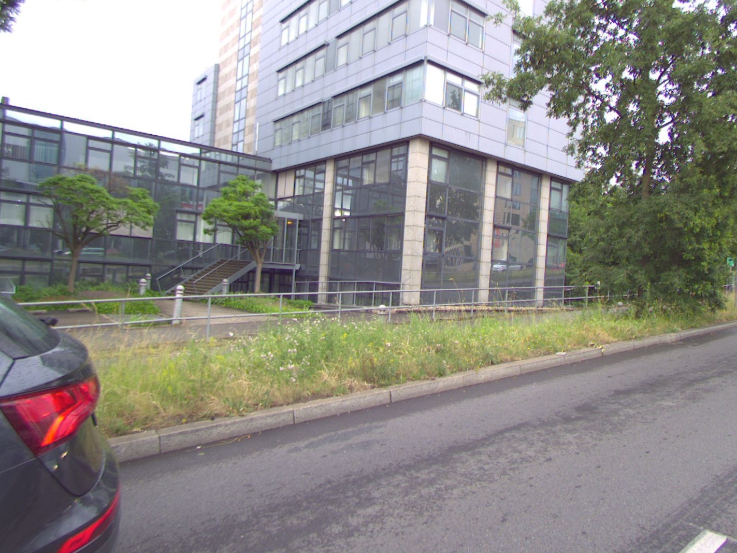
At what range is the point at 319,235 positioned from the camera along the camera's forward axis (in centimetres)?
3078

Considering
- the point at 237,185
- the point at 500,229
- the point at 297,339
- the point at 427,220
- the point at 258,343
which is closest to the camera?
the point at 297,339

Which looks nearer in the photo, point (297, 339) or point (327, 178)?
point (297, 339)

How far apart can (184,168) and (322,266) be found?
41.3 ft

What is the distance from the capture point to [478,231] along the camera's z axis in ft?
87.3

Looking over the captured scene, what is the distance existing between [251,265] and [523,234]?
51.9ft

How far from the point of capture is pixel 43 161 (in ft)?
107

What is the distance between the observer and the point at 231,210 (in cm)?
2528

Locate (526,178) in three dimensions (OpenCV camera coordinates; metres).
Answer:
(9.04, -5.41, 28.95)

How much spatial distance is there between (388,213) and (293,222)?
858cm

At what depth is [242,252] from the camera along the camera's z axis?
34.5 m

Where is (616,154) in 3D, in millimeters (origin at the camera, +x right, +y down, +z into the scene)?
(6214, -2933, 12654)

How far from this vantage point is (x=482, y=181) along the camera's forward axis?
26.7m

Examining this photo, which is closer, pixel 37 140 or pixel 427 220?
pixel 427 220

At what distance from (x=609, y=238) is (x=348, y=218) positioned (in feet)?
59.6

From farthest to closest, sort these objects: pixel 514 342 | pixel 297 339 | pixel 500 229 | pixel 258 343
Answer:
pixel 500 229 → pixel 514 342 → pixel 258 343 → pixel 297 339

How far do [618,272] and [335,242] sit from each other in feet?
63.1

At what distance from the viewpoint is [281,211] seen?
104 ft

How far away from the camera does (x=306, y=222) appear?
3240 centimetres

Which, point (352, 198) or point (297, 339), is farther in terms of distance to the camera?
point (352, 198)

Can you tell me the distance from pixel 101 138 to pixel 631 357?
97.2ft

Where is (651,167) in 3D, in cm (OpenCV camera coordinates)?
(750, -277, 1335)

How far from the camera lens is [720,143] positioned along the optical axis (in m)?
10.8
